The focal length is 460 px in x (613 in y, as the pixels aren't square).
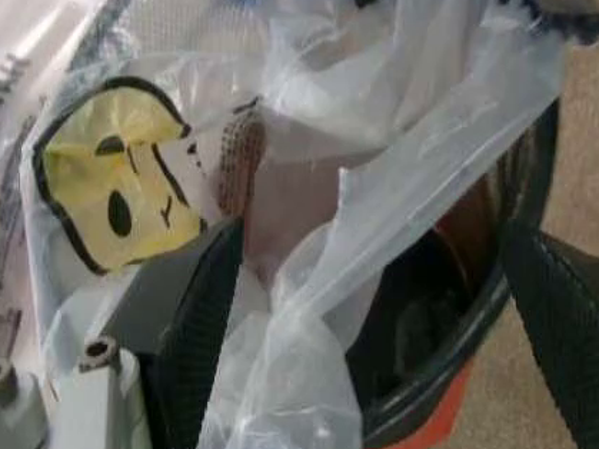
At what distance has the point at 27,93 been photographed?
404 mm

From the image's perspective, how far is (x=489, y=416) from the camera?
0.424 metres

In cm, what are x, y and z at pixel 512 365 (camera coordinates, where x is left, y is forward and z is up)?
(-20.3, 42.3, -10.0)

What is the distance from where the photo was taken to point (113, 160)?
0.240m

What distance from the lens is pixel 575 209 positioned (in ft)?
1.405

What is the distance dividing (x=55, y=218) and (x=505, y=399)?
15.20 inches

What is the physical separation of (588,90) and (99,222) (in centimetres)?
46.6

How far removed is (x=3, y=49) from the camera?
1.245 ft

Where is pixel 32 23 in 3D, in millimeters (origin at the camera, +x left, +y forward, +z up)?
(205, 376, 116)

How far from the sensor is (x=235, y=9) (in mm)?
291

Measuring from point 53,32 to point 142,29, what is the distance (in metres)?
0.163

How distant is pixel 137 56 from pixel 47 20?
0.545 ft

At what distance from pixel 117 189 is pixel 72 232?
1.15 inches

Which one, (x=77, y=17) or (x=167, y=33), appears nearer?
(x=167, y=33)

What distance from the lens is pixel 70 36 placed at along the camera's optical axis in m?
0.391

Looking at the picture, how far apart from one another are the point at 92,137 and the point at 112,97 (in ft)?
0.061

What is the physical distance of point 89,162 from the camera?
0.233 meters

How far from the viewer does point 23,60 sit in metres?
0.388

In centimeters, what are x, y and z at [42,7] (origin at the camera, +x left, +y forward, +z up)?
(19.5, 37.1, 12.4)
